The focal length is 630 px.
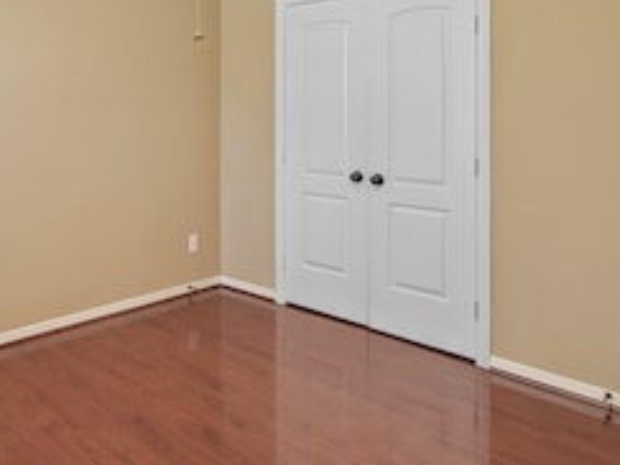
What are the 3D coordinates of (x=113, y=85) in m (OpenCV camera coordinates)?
(-1.19, -0.88, 3.57)

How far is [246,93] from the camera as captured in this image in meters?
4.24

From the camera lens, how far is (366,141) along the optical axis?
149 inches

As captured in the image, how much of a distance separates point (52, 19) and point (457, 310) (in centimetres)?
263

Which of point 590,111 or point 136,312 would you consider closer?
point 590,111

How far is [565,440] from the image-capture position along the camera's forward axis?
9.58ft

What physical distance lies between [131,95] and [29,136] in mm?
767

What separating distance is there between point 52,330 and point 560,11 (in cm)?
300

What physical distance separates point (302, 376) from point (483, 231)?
114 centimetres

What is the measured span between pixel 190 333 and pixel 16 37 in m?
1.90

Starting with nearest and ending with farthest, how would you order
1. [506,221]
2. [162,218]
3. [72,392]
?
[72,392] < [506,221] < [162,218]

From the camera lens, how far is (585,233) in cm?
322

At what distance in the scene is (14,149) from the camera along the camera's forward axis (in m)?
3.08

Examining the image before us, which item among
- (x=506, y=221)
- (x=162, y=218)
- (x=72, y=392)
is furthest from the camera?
(x=162, y=218)

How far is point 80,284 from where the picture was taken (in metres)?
3.58

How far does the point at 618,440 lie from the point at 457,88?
1.61 metres

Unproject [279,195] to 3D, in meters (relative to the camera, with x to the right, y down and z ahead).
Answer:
(-0.24, -0.26, 4.21)

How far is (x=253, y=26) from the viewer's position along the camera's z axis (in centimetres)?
411

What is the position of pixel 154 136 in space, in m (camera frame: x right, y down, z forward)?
(-1.01, -0.61, 3.90)

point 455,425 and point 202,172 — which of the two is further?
point 202,172

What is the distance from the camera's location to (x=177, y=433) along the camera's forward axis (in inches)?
103

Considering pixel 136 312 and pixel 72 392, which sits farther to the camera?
pixel 136 312

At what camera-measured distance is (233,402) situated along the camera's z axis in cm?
292
